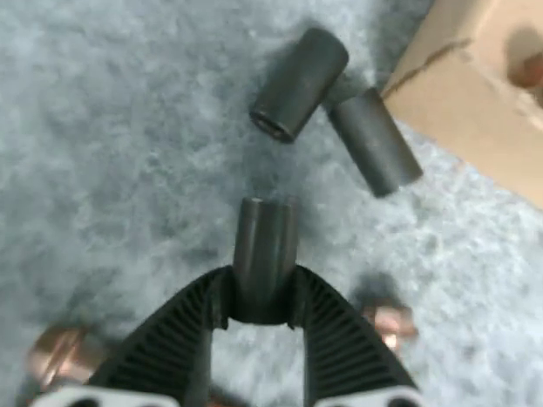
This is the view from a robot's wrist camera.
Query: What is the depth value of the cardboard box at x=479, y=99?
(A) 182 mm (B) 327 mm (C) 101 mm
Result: C
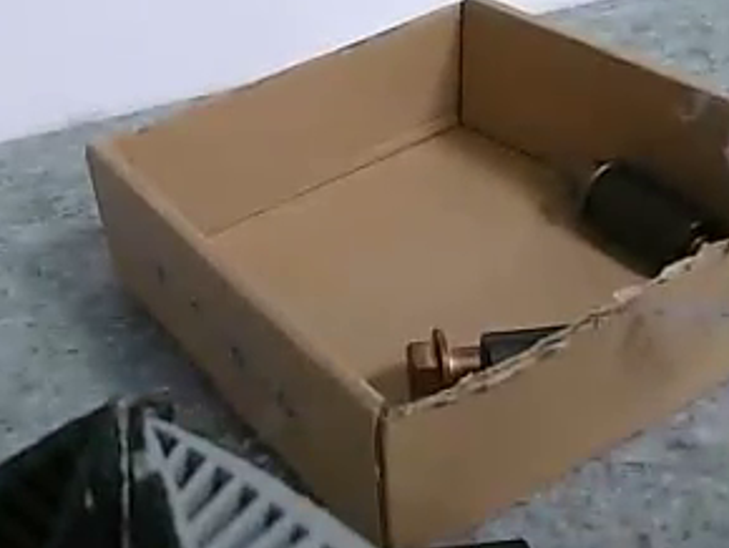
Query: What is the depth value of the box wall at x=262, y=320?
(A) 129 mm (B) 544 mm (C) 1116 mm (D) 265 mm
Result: D
